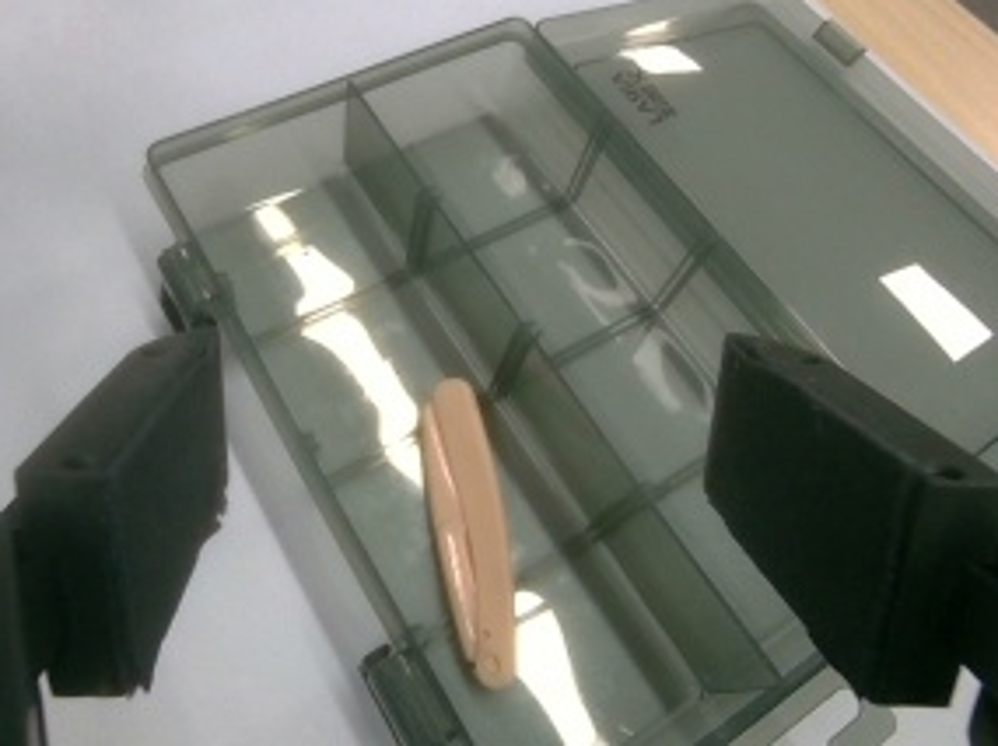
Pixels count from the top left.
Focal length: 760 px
Give me the width of the tan wooden stick, please. Answer in centimeters. Reply in plain English. Roughly 1.8 centimeters.
What is the distance between the camera and the tan wooden stick in centimeters? Reply in plain English. It's roughly 19.7 centimeters from the lens.
Roughly how long would you say the tan wooden stick is in centimeters? Reply in plain English. It's 8.0 centimeters long.
